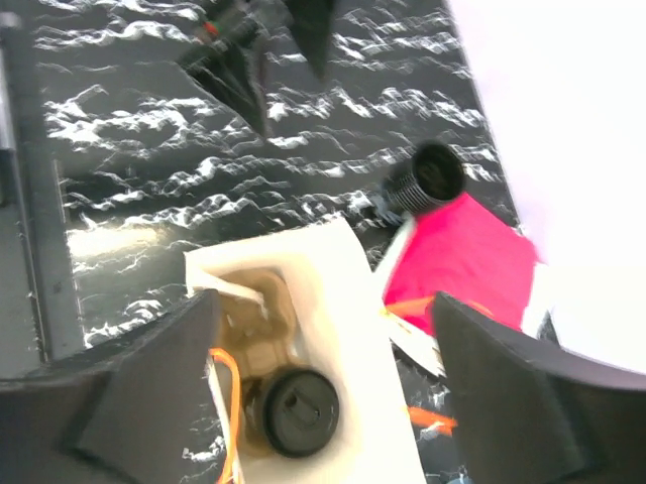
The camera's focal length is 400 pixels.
[request] What is the position of the round black lid in centimeters, measured from the camera along the axes x right, y down, z forward?
[reply] [-3.1, 16.1, 38.9]
[request] Give three numbers, x, y, z, in centimeters: the position of the tan cardboard carrier relative to the camera, with axes x right, y down, z forward.
[reply] [-8.7, 11.1, 49.8]
